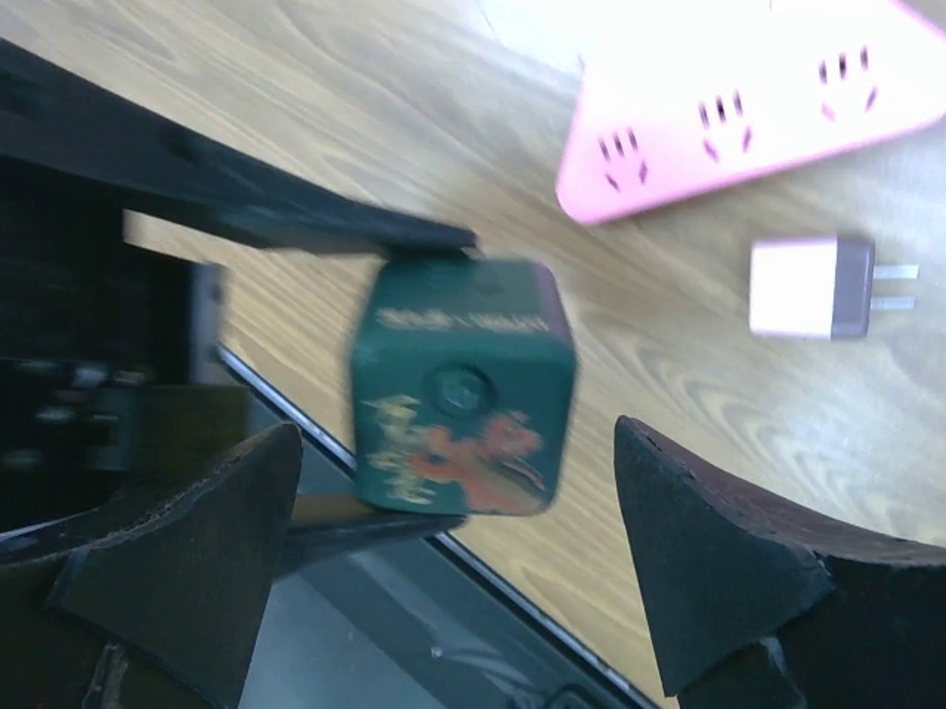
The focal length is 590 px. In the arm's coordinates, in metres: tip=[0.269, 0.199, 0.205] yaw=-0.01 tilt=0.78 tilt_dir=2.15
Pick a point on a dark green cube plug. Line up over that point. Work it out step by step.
Dark green cube plug: pixel (464, 361)
Spot straight below the gripper: (454, 434)
Offset right in the picture ~ 0.007 m
Offset up in the picture ~ 0.021 m
Picture right, in the arm's axes = (cos(yaw), sin(yaw)) = (cos(-0.01), sin(-0.01)) = (1.000, -0.010)
Picture up, in the arm's axes = (-sin(yaw), cos(yaw)) = (0.010, 1.000)
Move = offset right * picture right + offset up * picture up = 0.007 * (1.000, -0.010) + 0.021 * (0.010, 1.000) = (0.007, 0.021) m
Goal = tip + move = (0.269, 0.199) + (0.007, 0.021) = (0.276, 0.220) m
Length of the move = sqrt(0.007**2 + 0.021**2) = 0.022 m
Already lined up (within 0.02 m)? 0.022 >= 0.02, so no
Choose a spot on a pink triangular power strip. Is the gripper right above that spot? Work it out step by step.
Pink triangular power strip: pixel (688, 114)
Spot straight below the gripper: (454, 434)
Offset right in the picture ~ 0.028 m
Offset up in the picture ~ 0.092 m
Picture right, in the arm's axes = (cos(yaw), sin(yaw)) = (cos(-0.01), sin(-0.01)) = (1.000, -0.010)
Picture up, in the arm's axes = (-sin(yaw), cos(yaw)) = (0.010, 1.000)
Move = offset right * picture right + offset up * picture up = 0.028 * (1.000, -0.010) + 0.092 * (0.010, 1.000) = (0.029, 0.092) m
Goal = tip + move = (0.269, 0.199) + (0.029, 0.092) = (0.298, 0.291) m
Length of the move = sqrt(0.029**2 + 0.092**2) = 0.096 m
Lined up (within 0.02 m)? 0.096 >= 0.02, so no
